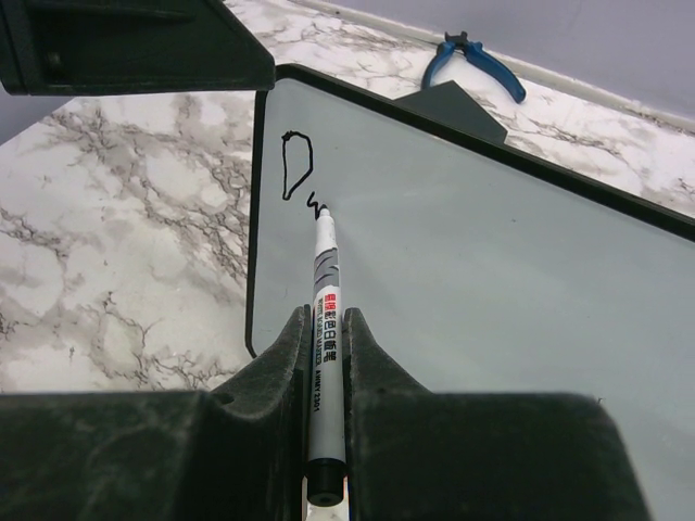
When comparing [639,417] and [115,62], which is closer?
[115,62]

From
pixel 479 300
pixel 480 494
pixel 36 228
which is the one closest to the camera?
pixel 480 494

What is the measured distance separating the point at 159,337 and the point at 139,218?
130 mm

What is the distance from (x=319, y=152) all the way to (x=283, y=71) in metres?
0.036

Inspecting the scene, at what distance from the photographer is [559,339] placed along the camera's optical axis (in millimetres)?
175

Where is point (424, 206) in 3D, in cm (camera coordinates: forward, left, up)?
(17.3, -3.0, 2.3)

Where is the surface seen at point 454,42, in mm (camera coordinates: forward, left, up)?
(542, -133, 283)

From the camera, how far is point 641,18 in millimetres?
460

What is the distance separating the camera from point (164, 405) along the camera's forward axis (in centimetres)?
3.6

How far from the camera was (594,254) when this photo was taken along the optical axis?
0.150 meters

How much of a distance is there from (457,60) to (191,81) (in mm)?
486

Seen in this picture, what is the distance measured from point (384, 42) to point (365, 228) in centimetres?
47.3

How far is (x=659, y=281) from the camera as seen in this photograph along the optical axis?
14.4 centimetres

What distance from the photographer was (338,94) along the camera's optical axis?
168 mm

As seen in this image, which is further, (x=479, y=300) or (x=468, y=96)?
(x=468, y=96)

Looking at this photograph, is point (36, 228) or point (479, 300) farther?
point (36, 228)

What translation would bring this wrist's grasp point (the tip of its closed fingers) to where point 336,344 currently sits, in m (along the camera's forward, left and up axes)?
(-0.026, -0.002, -0.004)

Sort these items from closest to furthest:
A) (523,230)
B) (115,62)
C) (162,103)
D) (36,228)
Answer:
(115,62) → (523,230) → (36,228) → (162,103)

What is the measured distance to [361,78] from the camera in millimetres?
526

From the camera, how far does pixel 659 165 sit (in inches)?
17.62

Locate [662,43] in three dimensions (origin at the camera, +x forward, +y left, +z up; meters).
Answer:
(0.466, -0.346, 0.243)

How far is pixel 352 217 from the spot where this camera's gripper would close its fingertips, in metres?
0.061

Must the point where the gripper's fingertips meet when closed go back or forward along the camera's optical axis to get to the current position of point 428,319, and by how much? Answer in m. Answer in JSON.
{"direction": "forward", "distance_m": 0.055}

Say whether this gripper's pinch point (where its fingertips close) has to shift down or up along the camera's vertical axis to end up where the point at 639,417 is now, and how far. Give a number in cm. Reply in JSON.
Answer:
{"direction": "down", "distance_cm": 4.5}

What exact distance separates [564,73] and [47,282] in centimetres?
62.3

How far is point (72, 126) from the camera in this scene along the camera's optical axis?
476mm

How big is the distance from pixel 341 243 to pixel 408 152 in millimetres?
60
